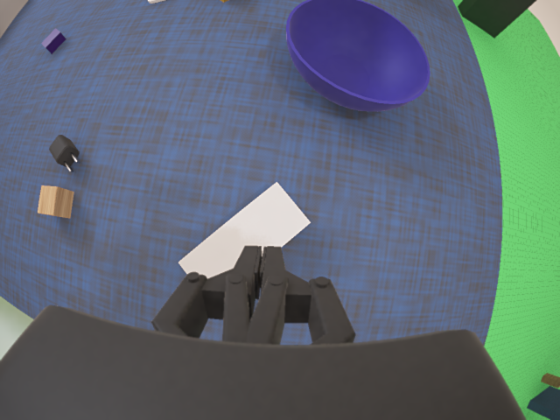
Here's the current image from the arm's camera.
Would the charger seen at column 64, row 151 be more than 0.08 m from the camera in this shot? Answer yes or no.
=> Yes
How far is the bowl seen at column 356, row 54 from where the picture was taken?
=> 0.26 m
What is the Euclidean distance between the surface at column 284, row 168 and the block seen at column 248, row 228?
=> 0.07 m
How far from the camera would you say the block seen at column 248, row 228 is?
=> 0.19 m
How far from the camera would you say the surface at column 284, row 168 is?
=> 0.23 m
What's the depth to the surface at column 170, row 136?
=> 0.23 m
